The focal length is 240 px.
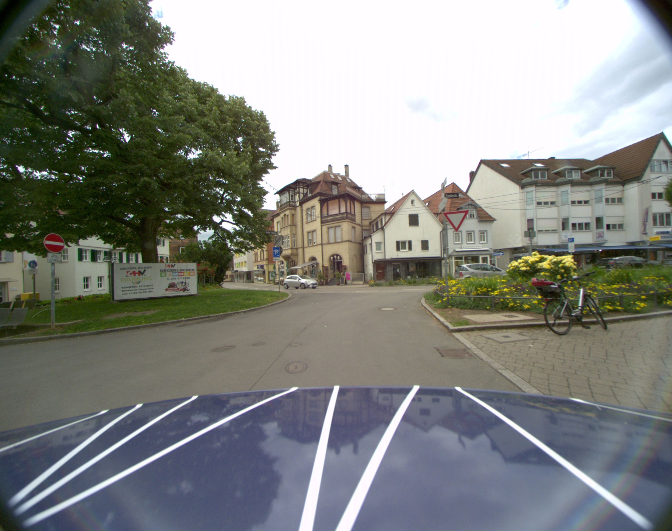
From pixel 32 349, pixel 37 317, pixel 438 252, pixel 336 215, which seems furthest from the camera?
pixel 336 215

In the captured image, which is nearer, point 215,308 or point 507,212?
point 215,308

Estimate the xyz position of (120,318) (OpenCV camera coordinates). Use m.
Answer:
(-8.15, 1.88, 8.86)

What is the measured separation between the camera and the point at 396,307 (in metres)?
9.37

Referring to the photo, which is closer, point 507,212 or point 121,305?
point 121,305

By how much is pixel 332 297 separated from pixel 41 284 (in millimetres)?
27519

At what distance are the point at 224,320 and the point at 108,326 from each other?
3.53m

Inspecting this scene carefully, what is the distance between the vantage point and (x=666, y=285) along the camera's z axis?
26.2 ft

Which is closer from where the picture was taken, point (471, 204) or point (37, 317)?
point (37, 317)

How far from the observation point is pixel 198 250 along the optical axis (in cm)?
2687

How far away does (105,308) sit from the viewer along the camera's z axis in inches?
408

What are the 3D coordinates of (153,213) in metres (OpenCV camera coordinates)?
(-6.96, -2.07, 8.93)

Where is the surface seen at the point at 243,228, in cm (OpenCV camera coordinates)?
(-730, -306, 1838)

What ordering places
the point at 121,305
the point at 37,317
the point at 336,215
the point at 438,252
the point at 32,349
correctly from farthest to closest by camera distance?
the point at 336,215, the point at 438,252, the point at 121,305, the point at 37,317, the point at 32,349

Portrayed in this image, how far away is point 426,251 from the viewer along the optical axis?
86.5 feet

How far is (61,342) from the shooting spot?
6.62 meters

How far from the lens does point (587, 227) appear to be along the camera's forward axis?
89.6 feet

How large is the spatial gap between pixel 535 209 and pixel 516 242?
3.83 metres

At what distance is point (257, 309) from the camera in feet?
33.1

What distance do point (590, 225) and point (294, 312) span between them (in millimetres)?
36098

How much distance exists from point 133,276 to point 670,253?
47.0 meters

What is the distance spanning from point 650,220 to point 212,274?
1933 inches

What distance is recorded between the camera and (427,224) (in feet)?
86.3
